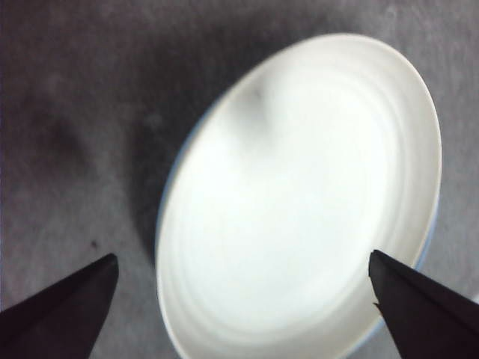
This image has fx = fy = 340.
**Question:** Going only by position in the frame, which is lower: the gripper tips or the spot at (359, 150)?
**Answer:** The gripper tips.

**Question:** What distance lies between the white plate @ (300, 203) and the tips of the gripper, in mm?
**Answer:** 94 millimeters.

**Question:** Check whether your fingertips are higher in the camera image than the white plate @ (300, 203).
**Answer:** No.

